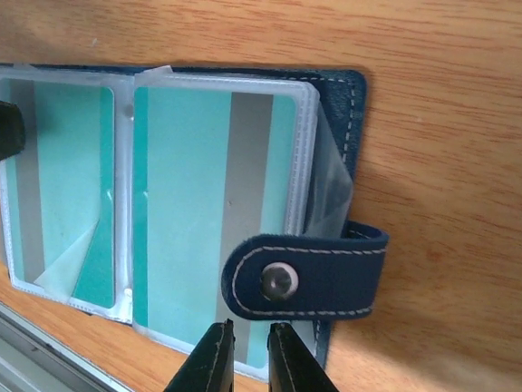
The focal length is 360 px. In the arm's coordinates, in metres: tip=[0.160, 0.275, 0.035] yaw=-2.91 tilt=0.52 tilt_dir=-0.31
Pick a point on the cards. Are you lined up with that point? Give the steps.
Cards: pixel (187, 182)
Spot straight below the gripper: (274, 315)
Error right in the picture ≈ -0.030 m
Error up in the picture ≈ 0.040 m
Picture right, in the arm's axes = (cos(yaw), sin(yaw)) = (cos(-2.91), sin(-2.91)) = (-0.973, -0.230)
Picture up, in the arm's axes = (-sin(yaw), cos(yaw)) = (0.230, -0.973)
Move = error right × picture right + error up × picture up = -0.030 × (-0.973, -0.230) + 0.040 × (0.230, -0.973) = (0.038, -0.032) m
Target = tip + move = (0.160, 0.275) + (0.038, -0.032) = (0.198, 0.243) m
Distance to move = √(0.038² + (-0.032)²) = 0.050 m
Lined up (within 0.02 m)? 0.050 ≥ 0.02, so no
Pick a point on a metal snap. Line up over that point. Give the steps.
Metal snap: pixel (275, 282)
Spot straight below the gripper: (274, 315)
Error right in the picture ≈ 0.009 m
Error up in the picture ≈ 0.020 m
Picture right, in the arm's axes = (cos(yaw), sin(yaw)) = (cos(-2.91), sin(-2.91)) = (-0.973, -0.230)
Picture up, in the arm's axes = (-sin(yaw), cos(yaw)) = (0.230, -0.973)
Move = error right × picture right + error up × picture up = 0.009 × (-0.973, -0.230) + 0.020 × (0.230, -0.973) = (-0.004, -0.022) m
Target = tip + move = (0.160, 0.275) + (-0.004, -0.022) = (0.156, 0.253) m
Distance to move = √((-0.004)² + (-0.022)²) = 0.022 m
Lined up before moving (within 0.02 m)? 0.022 ≥ 0.02, so no
